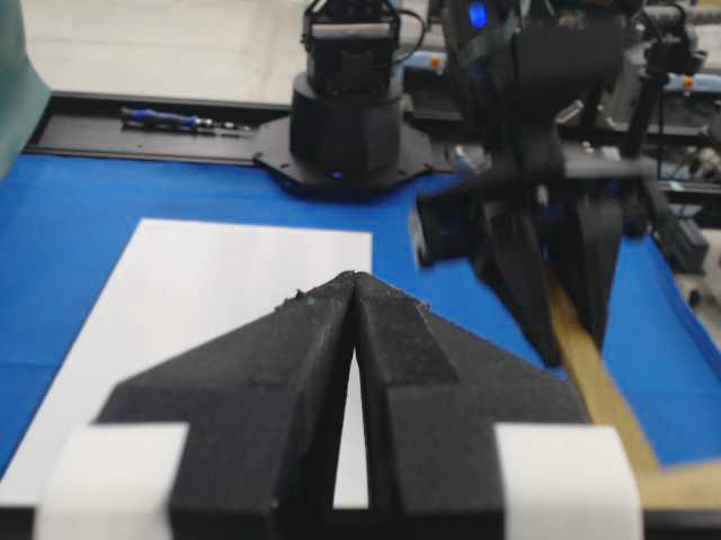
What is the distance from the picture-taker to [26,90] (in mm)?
864

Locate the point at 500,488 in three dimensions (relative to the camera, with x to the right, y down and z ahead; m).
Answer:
(0.015, 0.021, 0.069)

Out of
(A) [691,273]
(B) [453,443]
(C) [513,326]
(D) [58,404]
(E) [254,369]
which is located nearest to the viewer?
(B) [453,443]

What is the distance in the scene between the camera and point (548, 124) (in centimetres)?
36.2

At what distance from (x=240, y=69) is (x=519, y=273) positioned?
291.7 cm

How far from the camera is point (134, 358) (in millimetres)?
532

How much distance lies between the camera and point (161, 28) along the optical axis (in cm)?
348.1

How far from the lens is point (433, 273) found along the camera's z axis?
0.656 metres

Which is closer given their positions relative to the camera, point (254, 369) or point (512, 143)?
point (254, 369)

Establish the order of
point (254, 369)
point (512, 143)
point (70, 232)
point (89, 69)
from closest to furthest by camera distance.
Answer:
point (254, 369) < point (512, 143) < point (70, 232) < point (89, 69)

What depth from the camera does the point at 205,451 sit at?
0.074 m

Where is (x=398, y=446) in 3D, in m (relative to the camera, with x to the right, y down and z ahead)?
(0.005, 0.019, 0.076)

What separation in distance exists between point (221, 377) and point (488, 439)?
36 millimetres

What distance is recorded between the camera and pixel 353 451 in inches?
18.57

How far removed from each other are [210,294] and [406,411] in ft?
1.762

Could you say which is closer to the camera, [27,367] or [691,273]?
[27,367]

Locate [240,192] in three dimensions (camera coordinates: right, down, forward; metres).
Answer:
(-0.115, -0.078, 0.759)

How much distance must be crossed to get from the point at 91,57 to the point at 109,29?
15.59 inches

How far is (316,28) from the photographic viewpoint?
690 mm

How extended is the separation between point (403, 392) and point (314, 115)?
68.9 cm

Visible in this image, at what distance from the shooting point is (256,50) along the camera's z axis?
331.4 centimetres

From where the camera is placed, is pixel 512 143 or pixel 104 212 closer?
pixel 512 143

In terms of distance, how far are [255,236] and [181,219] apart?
0.263 feet
